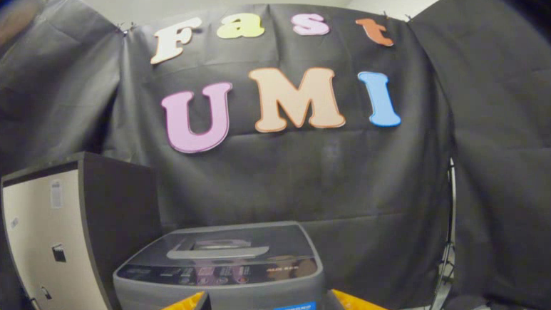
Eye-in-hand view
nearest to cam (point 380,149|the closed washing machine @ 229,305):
the closed washing machine @ 229,305
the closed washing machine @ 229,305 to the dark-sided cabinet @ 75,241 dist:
0.297 meters
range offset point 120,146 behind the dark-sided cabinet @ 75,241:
0.572 meters
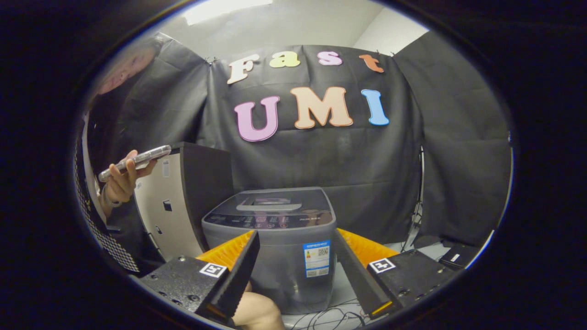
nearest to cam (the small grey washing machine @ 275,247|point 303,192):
the small grey washing machine @ 275,247
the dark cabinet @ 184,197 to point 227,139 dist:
0.645 meters
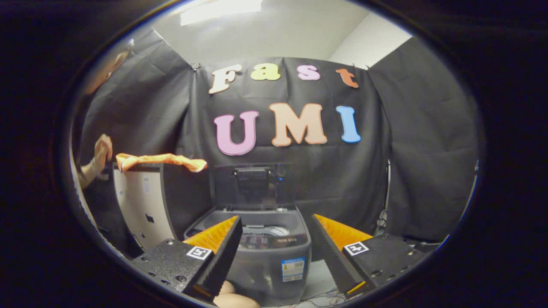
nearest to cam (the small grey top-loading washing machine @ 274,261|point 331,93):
the small grey top-loading washing machine @ 274,261
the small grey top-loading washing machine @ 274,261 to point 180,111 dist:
1.085 meters
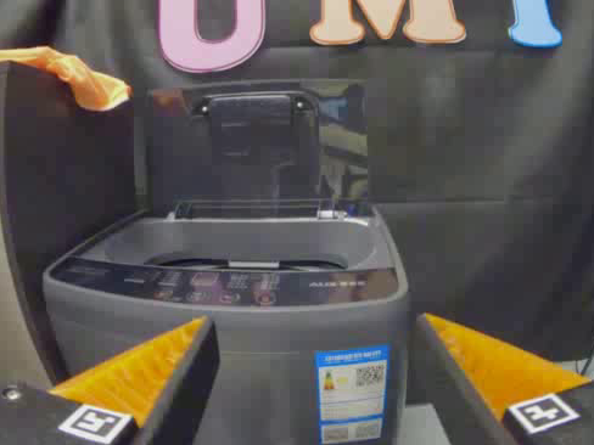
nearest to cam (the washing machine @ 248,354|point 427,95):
the washing machine @ 248,354
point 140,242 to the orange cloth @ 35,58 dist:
0.311 meters
